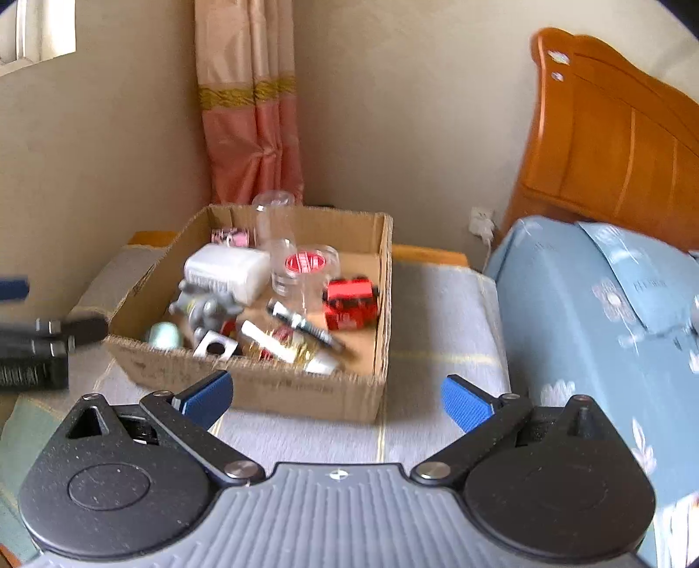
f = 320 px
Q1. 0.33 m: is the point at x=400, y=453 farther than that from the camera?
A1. No.

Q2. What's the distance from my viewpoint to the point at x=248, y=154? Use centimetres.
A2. 72.6 cm.

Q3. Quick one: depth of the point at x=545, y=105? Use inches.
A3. 25.1 in.

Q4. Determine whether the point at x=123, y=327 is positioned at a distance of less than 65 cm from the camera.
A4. Yes.

